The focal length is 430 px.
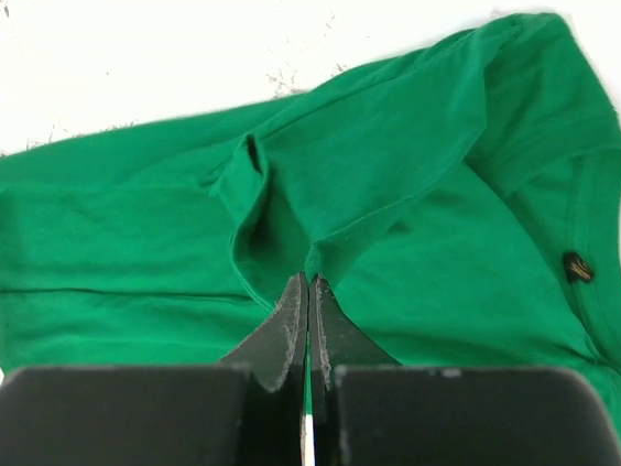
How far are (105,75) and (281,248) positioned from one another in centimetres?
22.7

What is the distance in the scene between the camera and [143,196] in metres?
0.371

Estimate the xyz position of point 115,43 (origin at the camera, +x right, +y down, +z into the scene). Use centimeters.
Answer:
(-16.3, -15.8, 35.6)

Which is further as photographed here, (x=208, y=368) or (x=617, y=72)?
(x=617, y=72)

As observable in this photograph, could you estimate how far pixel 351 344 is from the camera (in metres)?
0.088

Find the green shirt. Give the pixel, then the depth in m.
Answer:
[405, 182], 0.250 m

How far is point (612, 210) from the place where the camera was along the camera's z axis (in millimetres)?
236

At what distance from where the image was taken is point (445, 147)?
239 millimetres

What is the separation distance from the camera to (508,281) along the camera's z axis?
25.6cm

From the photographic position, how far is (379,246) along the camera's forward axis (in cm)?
28.6

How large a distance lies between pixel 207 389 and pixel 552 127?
0.253 metres

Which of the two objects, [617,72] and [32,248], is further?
[32,248]

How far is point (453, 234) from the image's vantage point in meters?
0.261

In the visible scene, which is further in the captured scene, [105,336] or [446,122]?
[105,336]

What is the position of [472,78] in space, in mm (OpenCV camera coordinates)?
(88, -84, 231)

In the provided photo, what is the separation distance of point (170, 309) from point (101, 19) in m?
0.252

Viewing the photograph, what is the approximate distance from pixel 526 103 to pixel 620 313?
13.1cm

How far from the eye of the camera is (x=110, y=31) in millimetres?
356
